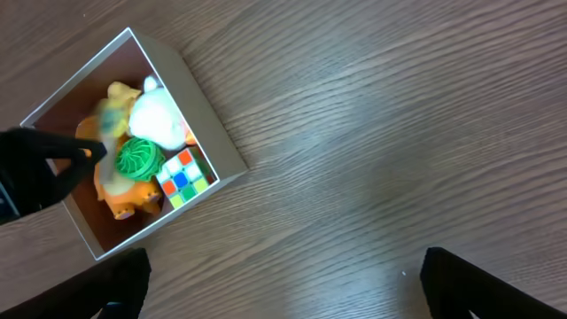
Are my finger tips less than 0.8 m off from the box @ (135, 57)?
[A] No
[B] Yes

[B]

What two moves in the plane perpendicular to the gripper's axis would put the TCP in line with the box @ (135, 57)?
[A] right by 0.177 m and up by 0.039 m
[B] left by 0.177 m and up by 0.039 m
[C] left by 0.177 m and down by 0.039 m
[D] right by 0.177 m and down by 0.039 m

[B]

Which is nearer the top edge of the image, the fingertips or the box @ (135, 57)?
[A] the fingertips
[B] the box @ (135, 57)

[B]

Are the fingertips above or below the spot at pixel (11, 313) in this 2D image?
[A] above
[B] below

[A]

